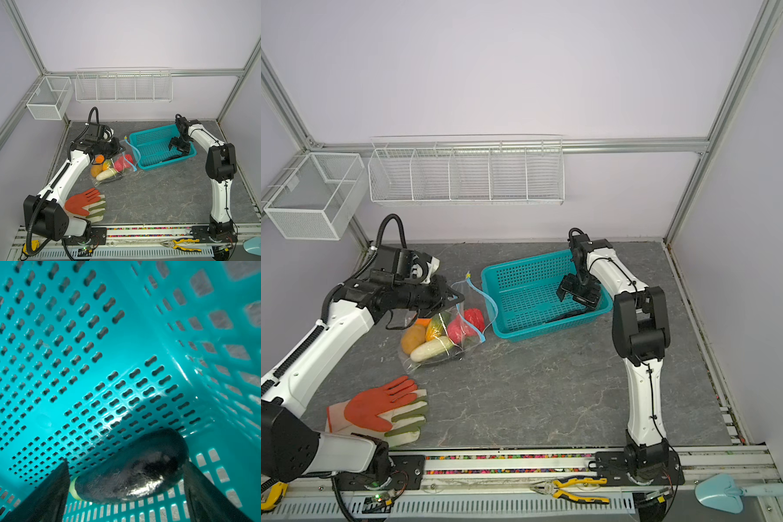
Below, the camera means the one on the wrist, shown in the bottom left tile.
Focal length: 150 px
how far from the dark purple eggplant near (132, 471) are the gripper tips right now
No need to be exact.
Estimated at 1 inch.
